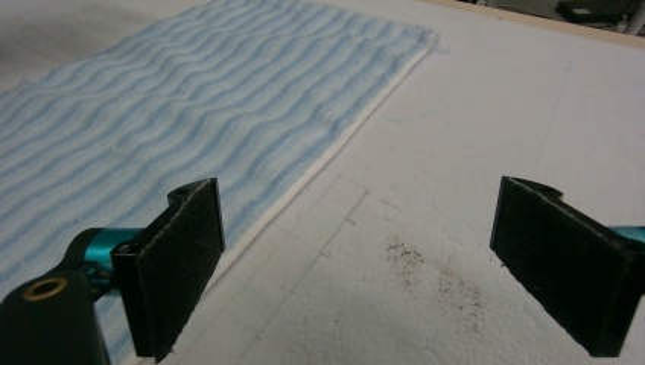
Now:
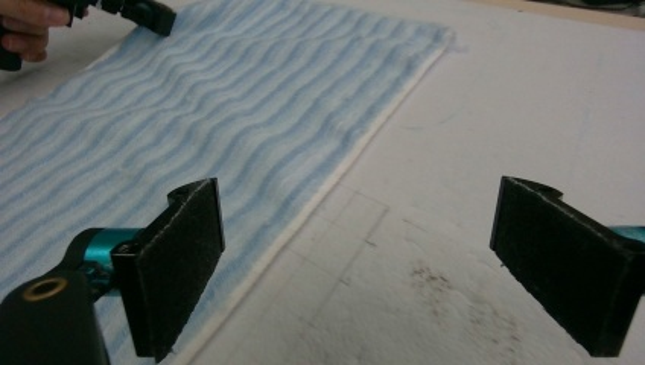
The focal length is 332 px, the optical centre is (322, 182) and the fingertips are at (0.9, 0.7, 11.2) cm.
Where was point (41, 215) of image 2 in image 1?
[34, 188]
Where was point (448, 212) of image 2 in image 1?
[423, 195]
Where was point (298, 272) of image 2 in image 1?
[282, 245]
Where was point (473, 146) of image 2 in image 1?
[450, 138]
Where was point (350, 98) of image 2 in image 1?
[339, 91]
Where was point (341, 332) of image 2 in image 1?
[320, 298]
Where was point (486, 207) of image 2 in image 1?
[459, 192]
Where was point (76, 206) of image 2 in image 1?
[69, 181]
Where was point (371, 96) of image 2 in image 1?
[359, 90]
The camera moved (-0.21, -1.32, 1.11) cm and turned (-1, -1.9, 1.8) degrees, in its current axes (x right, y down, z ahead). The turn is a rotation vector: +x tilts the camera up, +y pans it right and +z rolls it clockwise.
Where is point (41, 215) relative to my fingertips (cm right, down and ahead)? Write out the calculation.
Same point in image 1: (34, 188)
Lens distortion: small
With the camera's turn undone = (34, 188) rotated by (1, 1.9, -1.8) degrees = (53, 191)
Shift in y = 191 - 215 = -24 px
Pixels from centre = 191 - 182 = 9 px
Depth = (focal length × move down - pixels from centre × move ahead) / shift = (332 × (-1.32) - 9 × 1.11) / (-24) = (-438.24 - 9.99) / (-24) = -448.23 / (-24) = 18.7 cm
Right of the camera ≈ -16.0 cm
Down from the camera ≈ 1.9 cm
From the fingertips = (right, down, depth) - fingertips = (-16.0, 1.9, 18.7) - (0.9, 0.7, 11.2) = (-16.9, 1.2, 7.5) cm
Between the fingers? no
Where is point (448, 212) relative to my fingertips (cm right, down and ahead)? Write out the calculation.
Same point in image 1: (423, 195)
Lens distortion: small
With the camera's turn undone = (423, 195) rotated by (1, 1.9, -1.8) degrees = (435, 186)
Shift in y = 186 - 212 = -26 px
Pixels from centre = 186 - 182 = 4 px
Depth = (focal length × move down - pixels from centre × move ahead) / shift = (332 × (-1.32) - 4 × 1.11) / (-26) = (-438.24 - 4.44) / (-26) = -442.68 / (-26) = 17.0 cm
Right of the camera = (x - centre x) × depth / focal length = (448 - 322) × 17.0 / 332 = 6.5 cm
Down from the camera = (y - centre y) × depth / focal length = (212 - 182) × 17.0 / 332 = 1.5 cm
From the fingertips = (right, down, depth) - fingertips = (6.5, 1.5, 17.0) - (0.9, 0.7, 11.2) = (5.6, 0.8, 5.8) cm
Between the fingers? no
